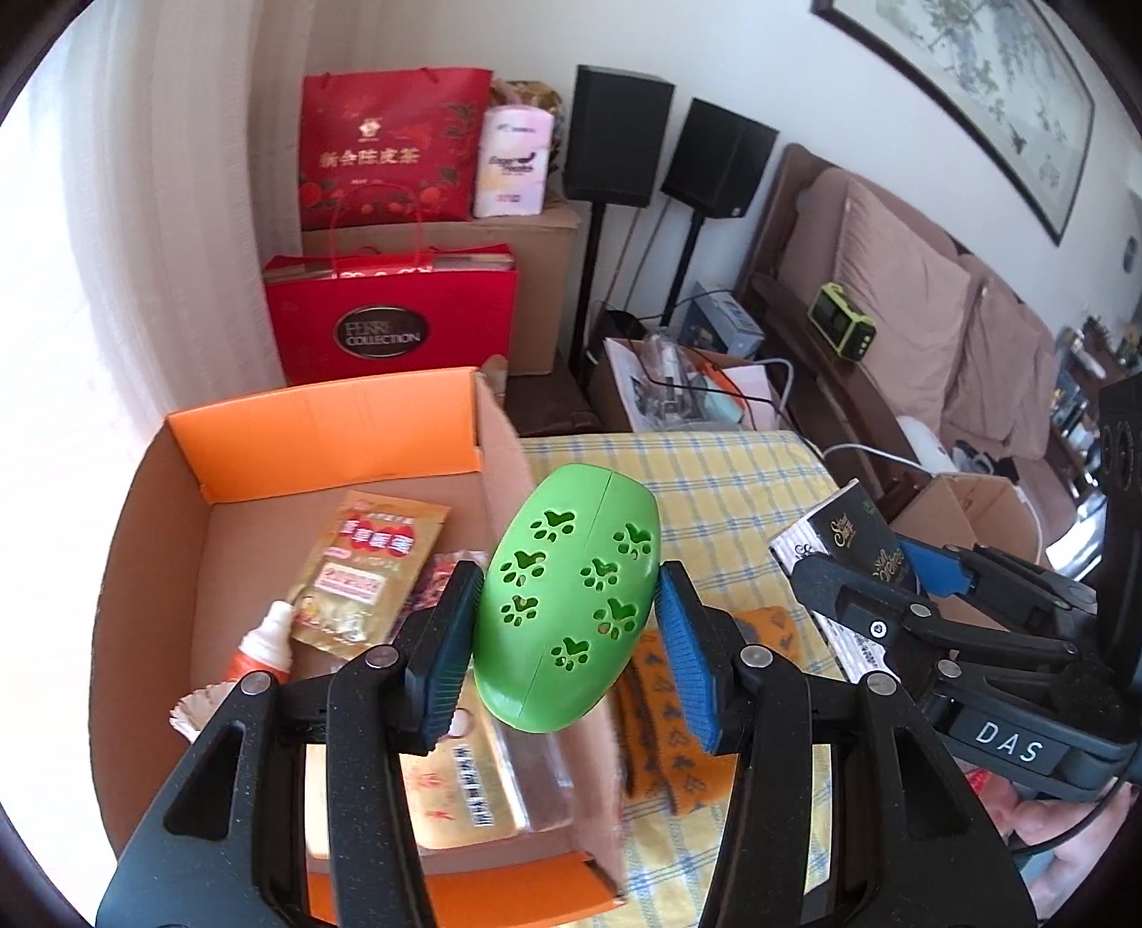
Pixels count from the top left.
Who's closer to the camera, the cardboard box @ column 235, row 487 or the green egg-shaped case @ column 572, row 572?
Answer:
The green egg-shaped case.
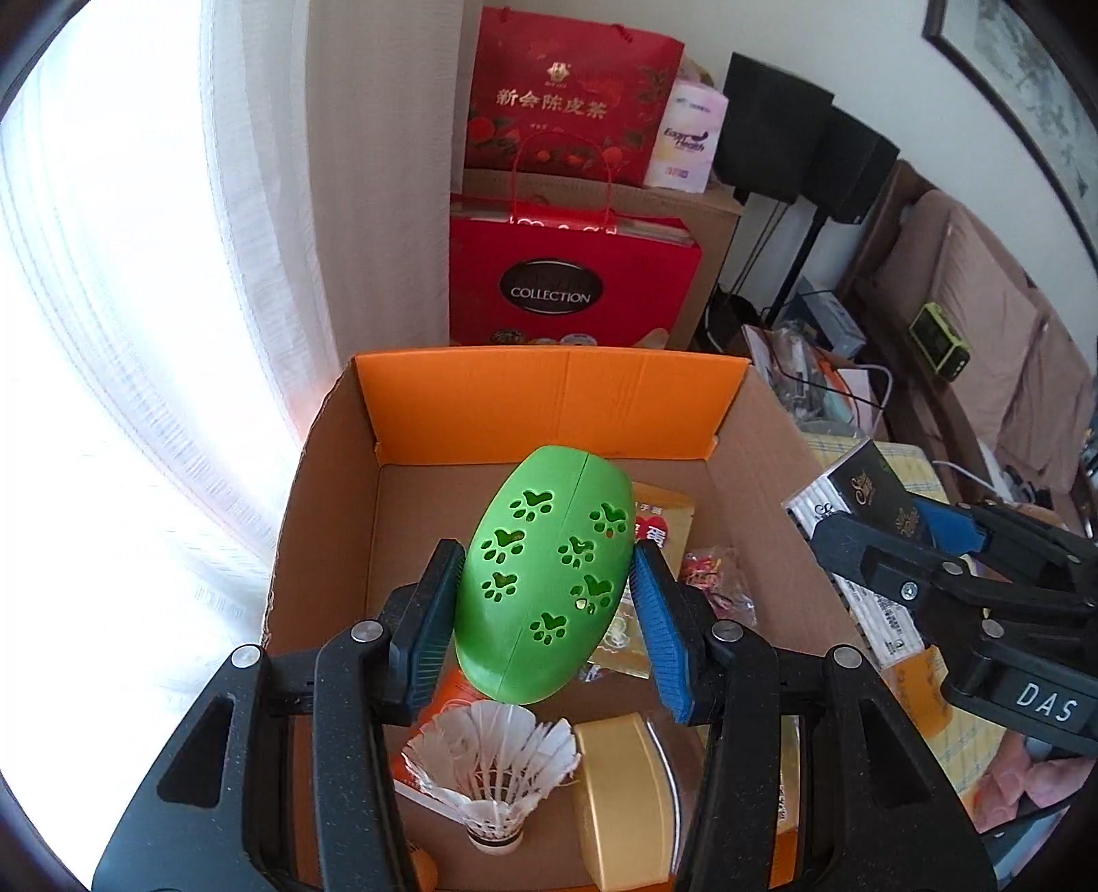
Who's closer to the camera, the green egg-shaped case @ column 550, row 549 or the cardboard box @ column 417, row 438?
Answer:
The green egg-shaped case.
